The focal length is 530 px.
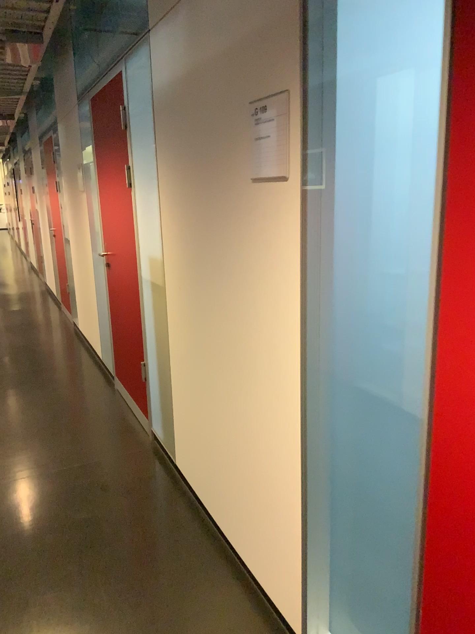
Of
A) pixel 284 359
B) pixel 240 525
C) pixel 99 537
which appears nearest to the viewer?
pixel 284 359

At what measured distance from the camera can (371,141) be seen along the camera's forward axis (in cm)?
126

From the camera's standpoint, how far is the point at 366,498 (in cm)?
141

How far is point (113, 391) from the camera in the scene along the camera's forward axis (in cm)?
399

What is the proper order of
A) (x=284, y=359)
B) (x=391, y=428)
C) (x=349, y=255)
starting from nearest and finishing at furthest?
(x=391, y=428) → (x=349, y=255) → (x=284, y=359)

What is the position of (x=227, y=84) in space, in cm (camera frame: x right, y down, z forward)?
(-3, -71, 167)

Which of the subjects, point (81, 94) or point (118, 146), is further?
point (81, 94)

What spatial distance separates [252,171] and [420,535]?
3.51ft

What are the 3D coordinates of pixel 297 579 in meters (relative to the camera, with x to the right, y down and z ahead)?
(0.19, 0.84, 1.64)

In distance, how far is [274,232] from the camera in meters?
1.50

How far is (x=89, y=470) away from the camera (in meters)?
2.84

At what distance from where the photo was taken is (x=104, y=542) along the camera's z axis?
88.9 inches

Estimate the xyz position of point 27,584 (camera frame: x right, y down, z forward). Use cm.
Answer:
(-80, 105, 203)

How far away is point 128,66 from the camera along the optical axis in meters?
2.71

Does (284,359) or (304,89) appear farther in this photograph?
(284,359)

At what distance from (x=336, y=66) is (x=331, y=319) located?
64 centimetres

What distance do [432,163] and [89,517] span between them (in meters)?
2.18

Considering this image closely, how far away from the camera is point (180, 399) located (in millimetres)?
2562

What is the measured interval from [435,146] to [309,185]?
1.50ft

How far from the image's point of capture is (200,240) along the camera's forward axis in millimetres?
2053

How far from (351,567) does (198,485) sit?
1.09m

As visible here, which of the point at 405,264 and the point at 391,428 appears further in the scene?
the point at 391,428

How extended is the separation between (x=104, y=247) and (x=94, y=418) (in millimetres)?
1231
